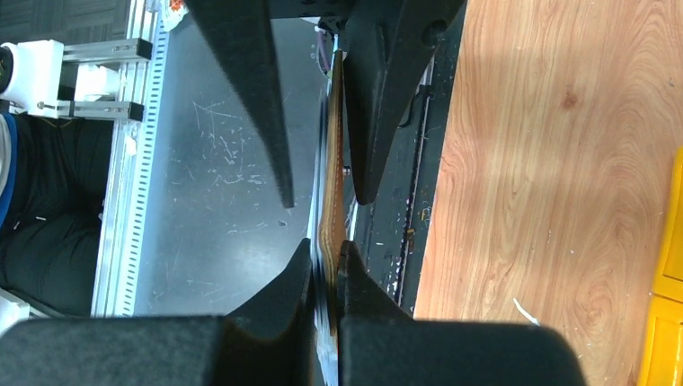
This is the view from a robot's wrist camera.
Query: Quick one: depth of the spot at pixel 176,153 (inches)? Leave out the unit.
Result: 25.1
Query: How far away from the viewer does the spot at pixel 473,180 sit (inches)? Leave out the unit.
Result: 15.9
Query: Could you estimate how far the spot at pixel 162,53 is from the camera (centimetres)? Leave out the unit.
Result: 66.8
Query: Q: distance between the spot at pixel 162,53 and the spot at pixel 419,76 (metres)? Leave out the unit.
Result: 0.668
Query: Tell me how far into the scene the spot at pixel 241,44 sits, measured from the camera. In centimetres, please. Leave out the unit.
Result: 10.3
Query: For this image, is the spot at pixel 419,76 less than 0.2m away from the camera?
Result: Yes
